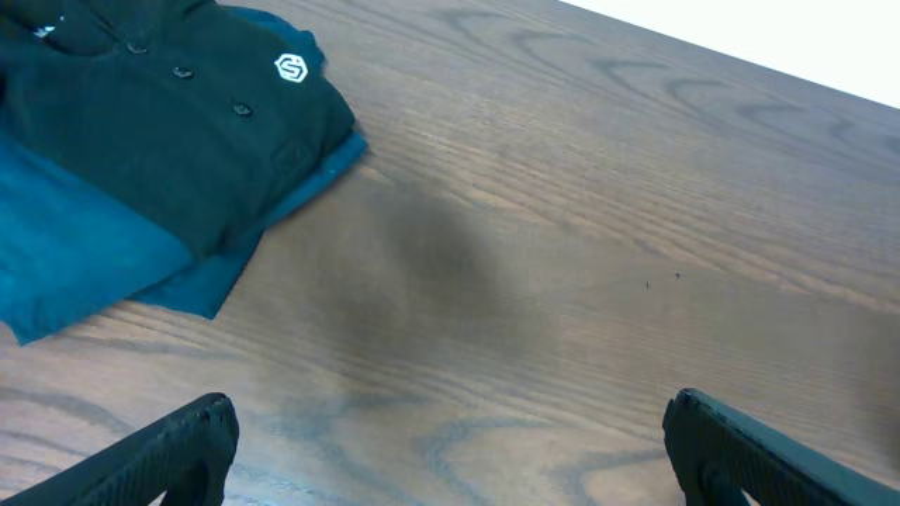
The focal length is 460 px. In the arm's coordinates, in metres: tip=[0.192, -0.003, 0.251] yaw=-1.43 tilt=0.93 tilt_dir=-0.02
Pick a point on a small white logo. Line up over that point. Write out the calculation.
Small white logo: pixel (291, 65)
Going straight down, the gripper lands at: (370, 458)
Gap right in the picture ≈ -0.087 m
Gap up in the picture ≈ 0.255 m
Picture right, in the arm's axes = (cos(yaw), sin(yaw)) = (cos(-1.43), sin(-1.43)) = (0.140, -0.990)
Picture up, in the arm's axes = (-sin(yaw), cos(yaw)) = (0.990, 0.140)
Move = gap right · picture right + gap up · picture up = -0.087 · (0.140, -0.990) + 0.255 · (0.990, 0.140) = (0.240, 0.122) m
Target = tip + move = (0.192, -0.003) + (0.240, 0.122) = (0.432, 0.119) m
Length of the move = √(0.240² + 0.122²) = 0.269 m
Lined up before the move (within 0.02 m)? 0.269 ≥ 0.02, so no
